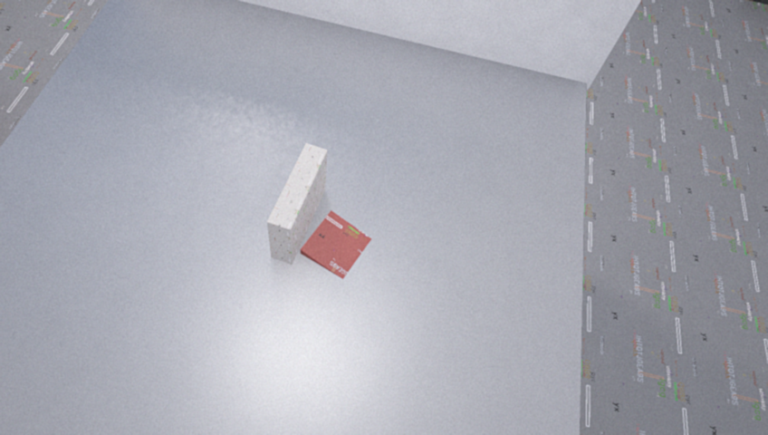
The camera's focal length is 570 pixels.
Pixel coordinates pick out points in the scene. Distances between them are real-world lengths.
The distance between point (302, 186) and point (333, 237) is 14.0 centimetres.
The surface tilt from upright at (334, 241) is 80°.
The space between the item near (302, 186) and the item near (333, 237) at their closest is 0.5 centimetres.
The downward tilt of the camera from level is 58°.
